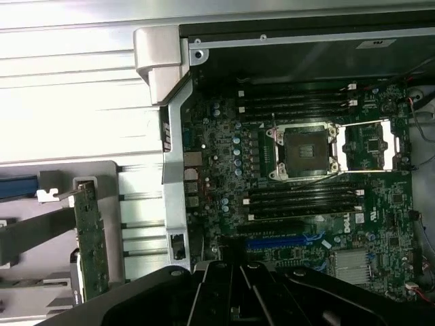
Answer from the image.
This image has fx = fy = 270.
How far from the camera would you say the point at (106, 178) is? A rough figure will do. 363 millimeters
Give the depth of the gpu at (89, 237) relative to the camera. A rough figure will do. 307 millimeters
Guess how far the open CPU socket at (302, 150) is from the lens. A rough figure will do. 351 millimeters
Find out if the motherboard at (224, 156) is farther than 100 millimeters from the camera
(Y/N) Y
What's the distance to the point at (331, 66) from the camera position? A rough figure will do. 303 millimeters
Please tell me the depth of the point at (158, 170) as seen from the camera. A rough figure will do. 369 millimeters
